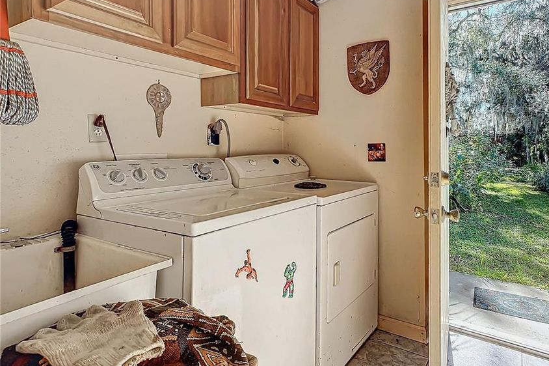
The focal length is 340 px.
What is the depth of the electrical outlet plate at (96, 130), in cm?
147.5
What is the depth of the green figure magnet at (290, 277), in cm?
137.1
